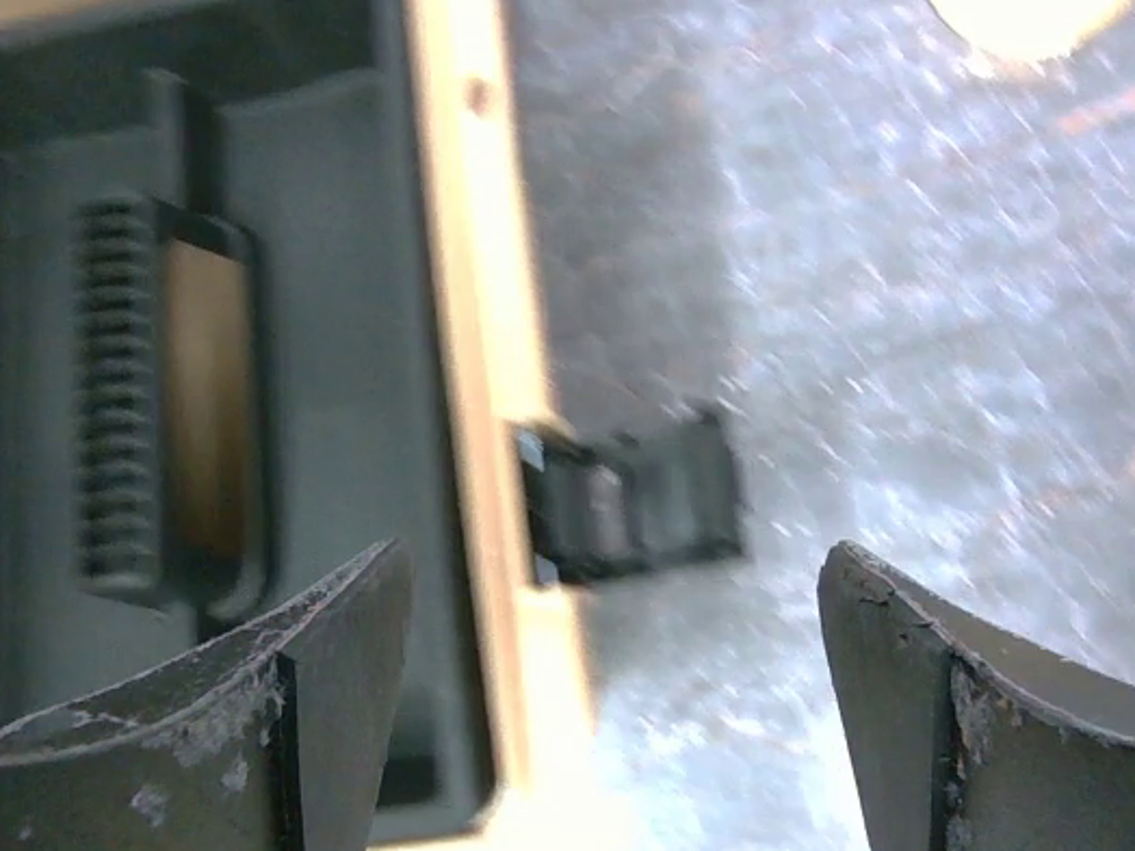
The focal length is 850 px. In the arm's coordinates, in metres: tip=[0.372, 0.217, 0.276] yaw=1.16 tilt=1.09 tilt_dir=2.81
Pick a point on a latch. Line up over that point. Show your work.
Latch: at (627, 503)
Spot straight below the gripper: (704, 607)
Offset right in the image: about -0.018 m
Offset up in the image: about 0.030 m
Image right, in the arm's axes = (cos(yaw), sin(yaw)) = (cos(1.16), sin(1.16)) = (0.399, 0.917)
Image up, in the arm's axes = (-sin(yaw), cos(yaw)) = (-0.917, 0.399)
Move = offset right * image right + offset up * image up = -0.018 * (0.399, 0.917) + 0.030 * (-0.917, 0.399) = (-0.035, -0.005) m
New position = tip + move = (0.372, 0.217) + (-0.035, -0.005) = (0.337, 0.212) m
Length of the move = sqrt((-0.035)^2 + (-0.005)^2) = 0.035 m
Lined up before the move (within 0.02 m)? 0.035 >= 0.02, so no
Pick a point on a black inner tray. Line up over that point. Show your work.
Black inner tray: at (295, 48)
Spot straight below the gripper: (704, 607)
Offset right in the image: about -0.130 m
Offset up in the image: about 0.194 m
Image right, in the arm's axes = (cos(yaw), sin(yaw)) = (cos(1.16), sin(1.16)) = (0.399, 0.917)
Image up, in the arm's axes = (-sin(yaw), cos(yaw)) = (-0.917, 0.399)
Move = offset right * image right + offset up * image up = -0.130 * (0.399, 0.917) + 0.194 * (-0.917, 0.399) = (-0.230, -0.042) m
New position = tip + move = (0.372, 0.217) + (-0.230, -0.042) = (0.142, 0.175) m
Length of the move = sqrt((-0.230)^2 + (-0.042)^2) = 0.234 m
Lined up before the move (within 0.02 m)? 0.234 >= 0.02, so no
